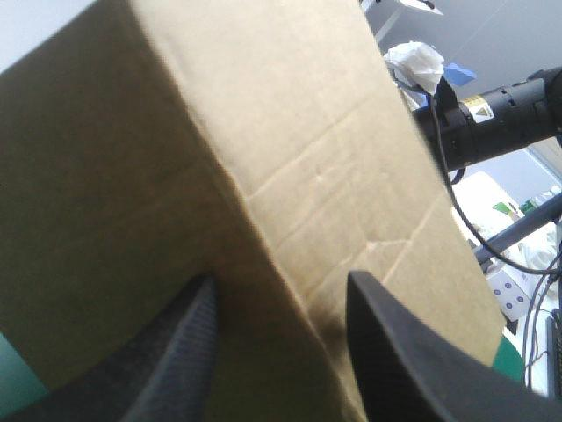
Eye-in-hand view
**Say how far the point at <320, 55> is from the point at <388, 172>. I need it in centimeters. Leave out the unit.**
5.5

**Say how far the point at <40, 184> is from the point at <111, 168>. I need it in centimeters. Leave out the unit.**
2.3

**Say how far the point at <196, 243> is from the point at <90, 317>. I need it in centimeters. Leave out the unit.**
4.6

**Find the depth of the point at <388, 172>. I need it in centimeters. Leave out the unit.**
17.8

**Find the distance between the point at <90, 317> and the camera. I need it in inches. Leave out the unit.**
5.2

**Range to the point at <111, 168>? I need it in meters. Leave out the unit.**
0.114

